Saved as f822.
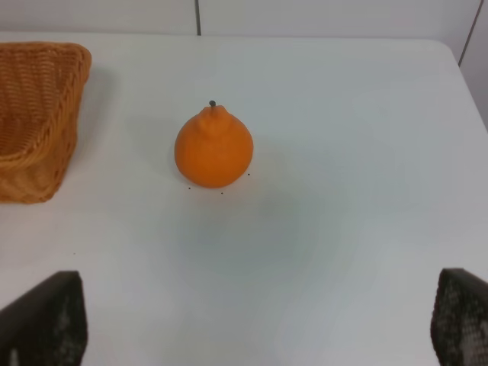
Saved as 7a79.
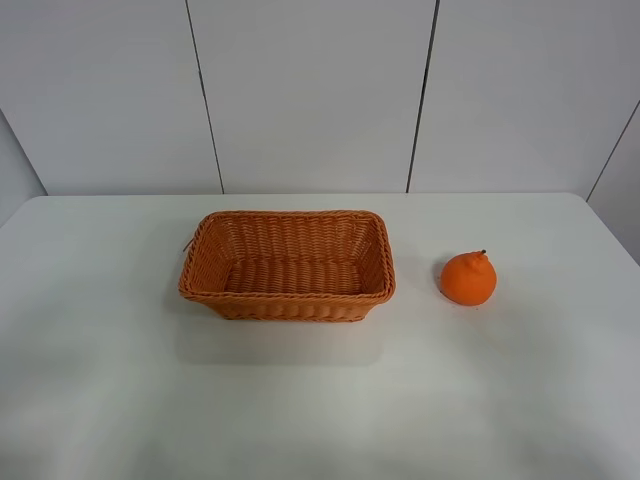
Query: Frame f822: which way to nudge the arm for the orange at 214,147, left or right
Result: Left.
